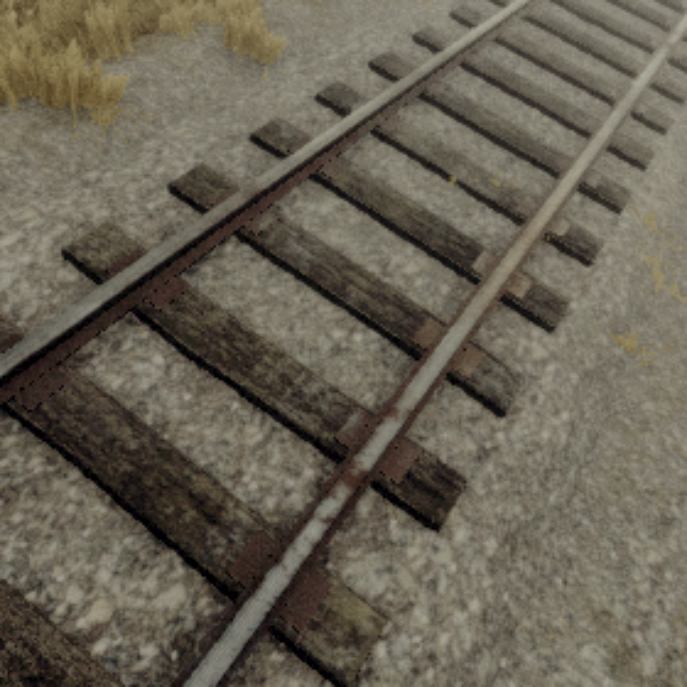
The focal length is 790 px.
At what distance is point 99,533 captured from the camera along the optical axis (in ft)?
10.7

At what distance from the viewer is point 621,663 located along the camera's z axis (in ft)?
13.5

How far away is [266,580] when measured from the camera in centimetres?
319

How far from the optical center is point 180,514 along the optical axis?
342 centimetres

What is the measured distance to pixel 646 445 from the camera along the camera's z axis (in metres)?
5.31

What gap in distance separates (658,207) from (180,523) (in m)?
5.56

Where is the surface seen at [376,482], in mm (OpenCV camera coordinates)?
(137, 687, 3990)

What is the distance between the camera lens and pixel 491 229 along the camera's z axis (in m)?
6.08

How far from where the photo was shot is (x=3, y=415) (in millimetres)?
3442

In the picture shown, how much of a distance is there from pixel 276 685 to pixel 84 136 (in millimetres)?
3855

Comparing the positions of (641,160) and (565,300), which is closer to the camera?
(565,300)

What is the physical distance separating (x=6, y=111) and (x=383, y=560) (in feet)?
13.0

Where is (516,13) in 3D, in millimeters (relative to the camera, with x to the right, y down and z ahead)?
(1834, -3657, 9106)

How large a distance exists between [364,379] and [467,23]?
5.56 meters

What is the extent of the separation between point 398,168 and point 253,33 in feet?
6.14

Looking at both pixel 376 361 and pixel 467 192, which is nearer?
pixel 376 361

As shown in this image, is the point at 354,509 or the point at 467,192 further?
the point at 467,192

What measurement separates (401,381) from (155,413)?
149 cm

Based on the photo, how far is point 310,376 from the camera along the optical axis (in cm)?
429

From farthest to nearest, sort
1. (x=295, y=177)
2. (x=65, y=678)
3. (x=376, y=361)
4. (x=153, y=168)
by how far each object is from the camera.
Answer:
1. (x=295, y=177)
2. (x=153, y=168)
3. (x=376, y=361)
4. (x=65, y=678)

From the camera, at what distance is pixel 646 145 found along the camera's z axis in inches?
319

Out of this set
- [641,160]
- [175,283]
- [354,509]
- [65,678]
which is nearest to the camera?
[65,678]

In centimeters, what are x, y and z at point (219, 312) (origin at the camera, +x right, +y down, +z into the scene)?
(-71, -17, 434)
